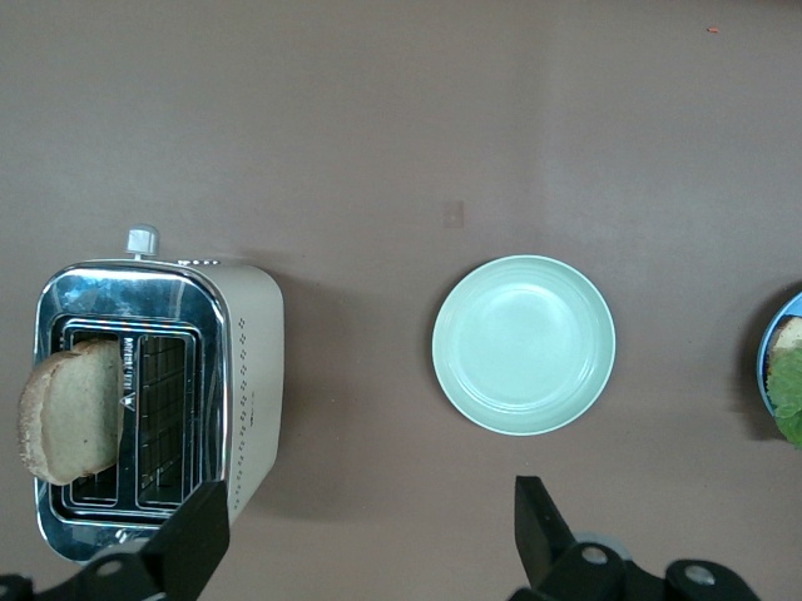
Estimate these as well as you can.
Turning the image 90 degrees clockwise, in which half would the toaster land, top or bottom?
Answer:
top
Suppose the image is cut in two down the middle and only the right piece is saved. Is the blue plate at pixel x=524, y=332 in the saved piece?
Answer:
yes
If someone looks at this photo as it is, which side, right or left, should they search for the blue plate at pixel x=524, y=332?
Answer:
right
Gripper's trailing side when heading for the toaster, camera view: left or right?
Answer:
right
